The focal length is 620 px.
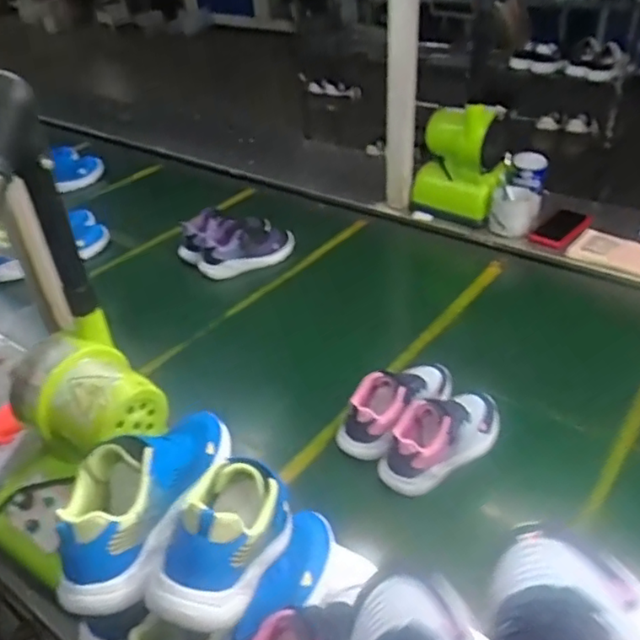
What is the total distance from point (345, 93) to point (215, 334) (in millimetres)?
1097

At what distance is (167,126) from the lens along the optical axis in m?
1.983

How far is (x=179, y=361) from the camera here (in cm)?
170.4

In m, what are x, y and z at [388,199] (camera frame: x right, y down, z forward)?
(0.147, -0.260, 1.335)

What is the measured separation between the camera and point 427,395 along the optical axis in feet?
2.962

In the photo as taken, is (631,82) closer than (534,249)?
No

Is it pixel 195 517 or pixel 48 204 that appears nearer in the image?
pixel 195 517

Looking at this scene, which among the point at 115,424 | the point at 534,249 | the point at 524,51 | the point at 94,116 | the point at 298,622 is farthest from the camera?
the point at 94,116

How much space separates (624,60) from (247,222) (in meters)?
0.996

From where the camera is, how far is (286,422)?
1728 millimetres

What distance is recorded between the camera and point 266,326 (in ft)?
5.366

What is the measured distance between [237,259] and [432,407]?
1.872 ft

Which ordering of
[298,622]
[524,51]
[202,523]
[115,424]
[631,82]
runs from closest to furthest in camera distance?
[202,523] → [298,622] → [115,424] → [631,82] → [524,51]

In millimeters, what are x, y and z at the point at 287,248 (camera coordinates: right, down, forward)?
(-68, -149, 1289)

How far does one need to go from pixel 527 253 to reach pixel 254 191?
681 millimetres

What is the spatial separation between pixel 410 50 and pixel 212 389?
101.4 centimetres

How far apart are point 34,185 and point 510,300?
105.2 centimetres

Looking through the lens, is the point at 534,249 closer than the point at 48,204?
No

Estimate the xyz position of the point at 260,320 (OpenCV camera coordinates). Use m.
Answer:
(-0.158, 0.000, 1.635)

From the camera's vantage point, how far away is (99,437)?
66.8cm

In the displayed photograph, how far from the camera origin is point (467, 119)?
1167mm

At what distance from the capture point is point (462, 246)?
3.976 feet

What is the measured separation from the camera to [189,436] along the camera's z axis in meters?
0.686
